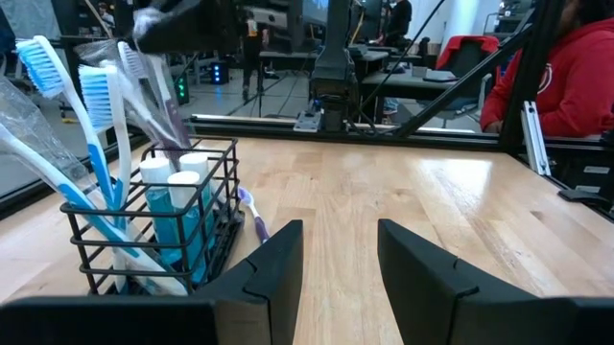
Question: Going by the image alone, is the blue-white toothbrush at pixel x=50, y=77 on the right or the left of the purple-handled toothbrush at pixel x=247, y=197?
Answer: left

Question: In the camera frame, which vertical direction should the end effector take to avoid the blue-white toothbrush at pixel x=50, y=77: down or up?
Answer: down

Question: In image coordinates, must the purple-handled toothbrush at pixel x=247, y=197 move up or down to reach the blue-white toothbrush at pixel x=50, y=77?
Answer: up

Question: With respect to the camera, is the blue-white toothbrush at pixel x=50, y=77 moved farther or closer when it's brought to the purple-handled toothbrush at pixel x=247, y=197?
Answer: farther

